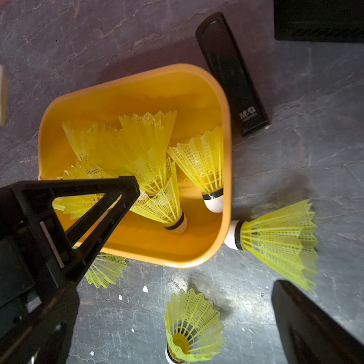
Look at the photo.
Distance and direction, both horizontal and vertical, from the gripper's aim to the storage box at (x=127, y=91) (millimetres)? -> 51 mm left and 68 mm up
How far should I advance the hand so its fingertips are level with the storage box at (x=127, y=91) (millimetres)? -> 166 mm
